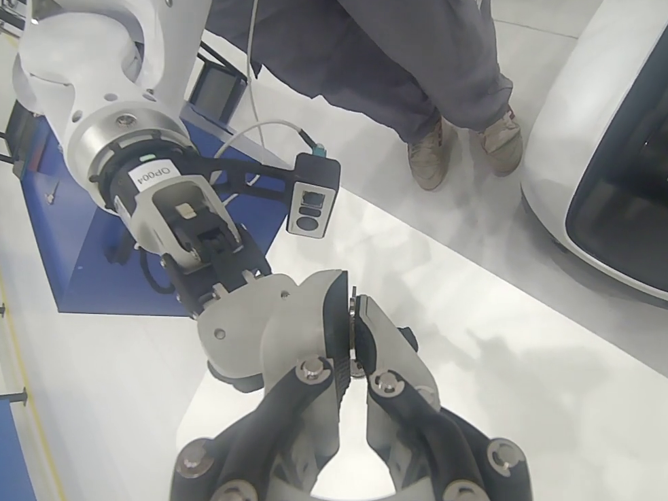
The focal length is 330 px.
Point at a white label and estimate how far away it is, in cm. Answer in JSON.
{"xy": [148, 174], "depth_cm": 18.7}
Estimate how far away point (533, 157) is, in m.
0.646
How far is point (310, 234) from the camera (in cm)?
28.1
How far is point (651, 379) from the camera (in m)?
0.286
